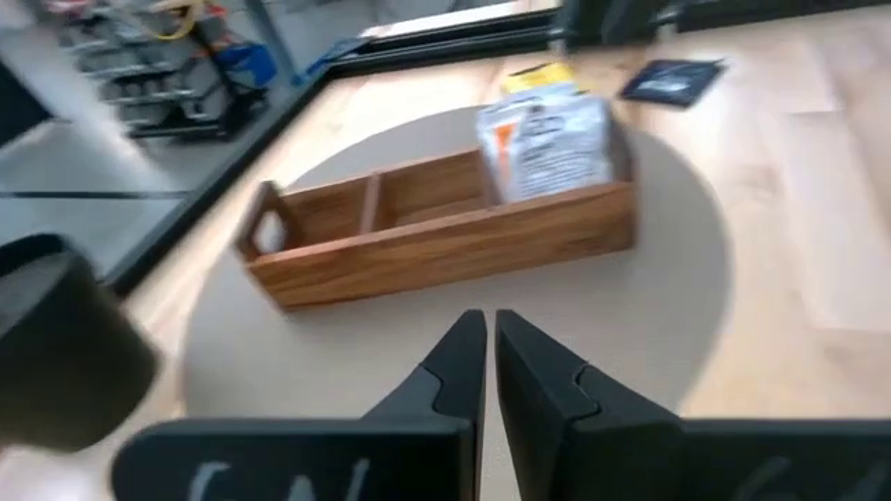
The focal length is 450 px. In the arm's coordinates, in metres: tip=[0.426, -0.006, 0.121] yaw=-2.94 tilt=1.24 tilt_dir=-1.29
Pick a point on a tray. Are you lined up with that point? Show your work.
Tray: pixel (407, 228)
Going straight down, the gripper lands: below the picture
Gap right in the picture ≈ -0.052 m
Gap up in the picture ≈ 0.142 m
Picture right, in the arm's axes = (cos(yaw), sin(yaw)) = (cos(-2.94), sin(-2.94)) = (-0.980, -0.200)
Picture up, in the arm's axes = (-sin(yaw), cos(yaw)) = (0.200, -0.980)
Move = gap right × picture right + gap up × picture up = -0.052 × (-0.980, -0.200) + 0.142 × (0.200, -0.980) = (0.079, -0.129) m
Target = tip + move = (0.426, -0.006) + (0.079, -0.129) = (0.505, -0.135) m
Distance to move = √(0.079² + (-0.129)²) = 0.151 m
Lined up (within 0.02 m)? 0.151 ≥ 0.02, so no
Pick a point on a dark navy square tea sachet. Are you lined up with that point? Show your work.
Dark navy square tea sachet: pixel (673, 81)
Going straight down, the gripper lands: below the picture
Gap right in the picture ≈ 0.167 m
Gap up in the picture ≈ 0.324 m
Picture right, in the arm's axes = (cos(yaw), sin(yaw)) = (cos(-2.94), sin(-2.94)) = (-0.980, -0.200)
Picture up, in the arm's axes = (-sin(yaw), cos(yaw)) = (0.200, -0.980)
Move = gap right × picture right + gap up × picture up = 0.167 × (-0.980, -0.200) + 0.324 × (0.200, -0.980) = (-0.099, -0.351) m
Target = tip + move = (0.426, -0.006) + (-0.099, -0.351) = (0.327, -0.357) m
Distance to move = √((-0.099)² + (-0.351)²) = 0.365 m
Lined up (within 0.02 m)? 0.365 ≥ 0.02, so no
